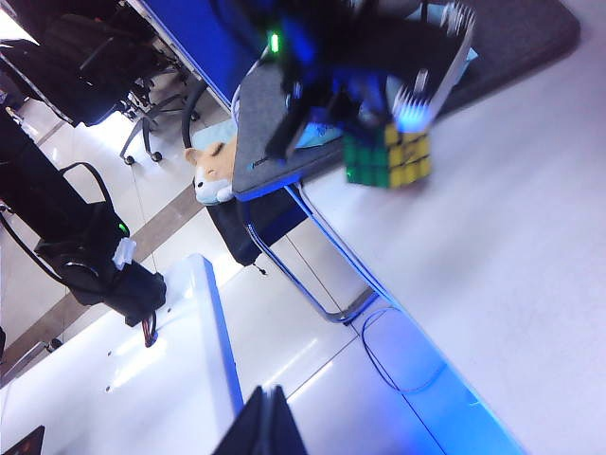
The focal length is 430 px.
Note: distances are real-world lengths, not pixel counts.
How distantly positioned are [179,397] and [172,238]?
73.26 inches

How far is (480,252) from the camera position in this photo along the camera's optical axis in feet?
1.137

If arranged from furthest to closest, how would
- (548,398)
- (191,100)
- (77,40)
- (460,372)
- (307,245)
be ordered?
(77,40) > (307,245) > (191,100) > (460,372) > (548,398)

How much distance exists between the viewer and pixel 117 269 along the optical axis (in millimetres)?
478

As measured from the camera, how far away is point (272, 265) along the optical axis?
1.658m

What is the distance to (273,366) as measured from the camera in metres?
1.376

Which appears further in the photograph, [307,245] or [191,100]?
[307,245]

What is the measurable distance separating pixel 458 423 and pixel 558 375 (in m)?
0.835

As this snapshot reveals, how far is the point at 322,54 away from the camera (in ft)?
0.913

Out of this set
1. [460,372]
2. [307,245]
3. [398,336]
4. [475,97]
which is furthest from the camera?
[307,245]

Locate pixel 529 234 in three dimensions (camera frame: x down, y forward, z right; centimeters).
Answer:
(0.7, 33.4, 17.1)

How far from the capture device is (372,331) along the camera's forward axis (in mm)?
1256

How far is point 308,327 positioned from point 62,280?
1.000m

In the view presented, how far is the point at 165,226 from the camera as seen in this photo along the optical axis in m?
2.324

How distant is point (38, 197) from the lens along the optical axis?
0.390 m

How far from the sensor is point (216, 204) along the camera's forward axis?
1187mm

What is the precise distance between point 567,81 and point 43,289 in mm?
2874

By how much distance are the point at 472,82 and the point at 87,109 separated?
257.6 centimetres

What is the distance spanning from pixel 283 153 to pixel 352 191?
0.637 feet

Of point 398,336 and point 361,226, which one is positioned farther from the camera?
point 398,336

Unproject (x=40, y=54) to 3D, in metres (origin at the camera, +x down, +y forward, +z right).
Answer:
(-0.860, 2.163, -1.345)

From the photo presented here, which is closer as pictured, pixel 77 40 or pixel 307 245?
pixel 307 245

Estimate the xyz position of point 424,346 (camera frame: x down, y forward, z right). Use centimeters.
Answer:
(31.9, 114.6, 30.8)
